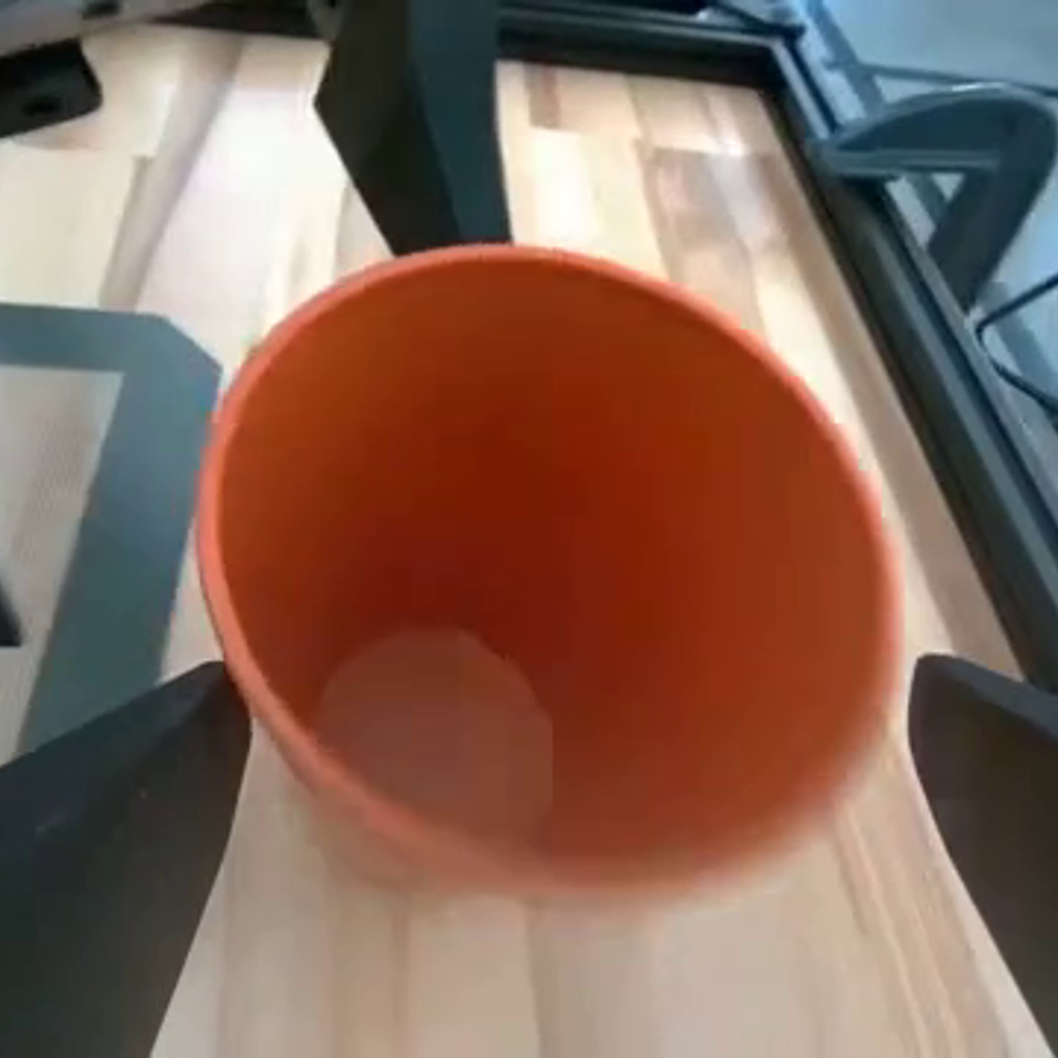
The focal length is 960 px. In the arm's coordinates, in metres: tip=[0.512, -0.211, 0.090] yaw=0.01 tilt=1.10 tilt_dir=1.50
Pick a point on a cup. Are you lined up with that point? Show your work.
Cup: at (536, 589)
Where the gripper would land, going straight down: (480, 970)
Offset right in the picture ≈ 0.003 m
Offset up in the picture ≈ 0.050 m
Picture right, in the arm's axes = (cos(yaw), sin(yaw)) = (cos(0.01), sin(0.01)) = (1.000, 0.010)
Picture up, in the arm's axes = (-sin(yaw), cos(yaw)) = (-0.010, 1.000)
Move = offset right × picture right + offset up × picture up = 0.003 × (1.000, 0.010) + 0.050 × (-0.010, 1.000) = (0.003, 0.050) m
Goal = tip + move = (0.512, -0.211) + (0.003, 0.050) = (0.515, -0.161) m
Length of the move = √(0.003² + 0.050²) = 0.050 m
Lined up (within 0.02 m)? 0.050 ≥ 0.02, so no
